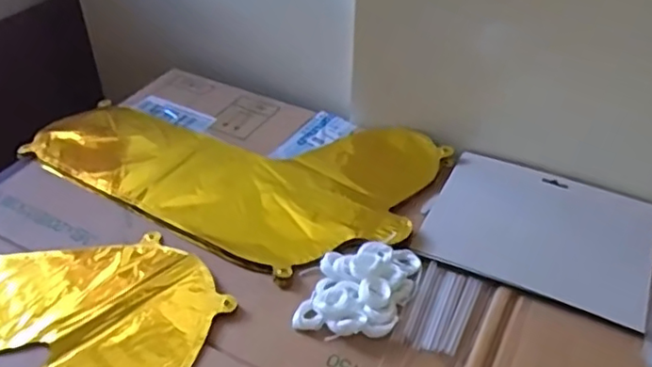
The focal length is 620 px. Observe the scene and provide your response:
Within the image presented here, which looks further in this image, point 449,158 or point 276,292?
point 449,158

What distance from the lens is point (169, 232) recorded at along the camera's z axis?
0.56 m

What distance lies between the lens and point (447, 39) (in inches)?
27.07

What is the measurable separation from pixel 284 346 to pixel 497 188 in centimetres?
27.8

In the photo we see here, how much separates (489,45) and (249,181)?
1.023ft

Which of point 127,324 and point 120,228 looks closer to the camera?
point 127,324

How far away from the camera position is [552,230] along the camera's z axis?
22.74 inches

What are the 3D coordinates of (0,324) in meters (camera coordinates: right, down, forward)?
(-0.248, 0.107, 0.472)

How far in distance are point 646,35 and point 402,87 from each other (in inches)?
10.31

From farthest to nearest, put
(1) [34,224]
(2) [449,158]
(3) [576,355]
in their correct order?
(2) [449,158] > (1) [34,224] > (3) [576,355]

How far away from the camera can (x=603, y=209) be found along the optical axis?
0.59 meters

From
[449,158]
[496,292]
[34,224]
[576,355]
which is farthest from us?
[449,158]

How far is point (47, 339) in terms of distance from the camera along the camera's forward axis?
470 millimetres

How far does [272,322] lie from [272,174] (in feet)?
0.58

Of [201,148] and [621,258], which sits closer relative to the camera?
[621,258]

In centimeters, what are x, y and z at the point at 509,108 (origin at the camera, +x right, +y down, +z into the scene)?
(21.0, -8.6, 70.8)

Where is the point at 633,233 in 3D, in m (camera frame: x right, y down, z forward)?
(0.282, 0.046, 0.567)

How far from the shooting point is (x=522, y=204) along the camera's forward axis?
1.972 ft

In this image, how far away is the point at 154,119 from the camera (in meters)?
0.70

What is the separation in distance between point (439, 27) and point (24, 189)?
462 mm

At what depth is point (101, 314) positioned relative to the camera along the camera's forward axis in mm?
480

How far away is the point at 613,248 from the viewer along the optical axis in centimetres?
55.6

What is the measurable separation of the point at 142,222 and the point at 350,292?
207 millimetres
